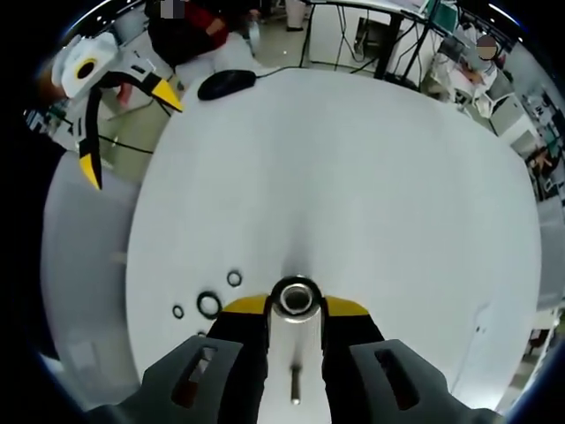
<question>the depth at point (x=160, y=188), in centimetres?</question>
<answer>22.8 centimetres</answer>
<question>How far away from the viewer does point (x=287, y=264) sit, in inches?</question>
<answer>7.7 inches</answer>
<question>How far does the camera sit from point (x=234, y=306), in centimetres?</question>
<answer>8.5 centimetres</answer>
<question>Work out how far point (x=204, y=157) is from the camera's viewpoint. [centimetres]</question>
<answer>23.7 centimetres</answer>
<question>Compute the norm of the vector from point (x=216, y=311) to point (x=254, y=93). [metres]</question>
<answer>0.331 metres</answer>
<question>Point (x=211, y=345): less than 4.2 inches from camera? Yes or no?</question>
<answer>Yes</answer>
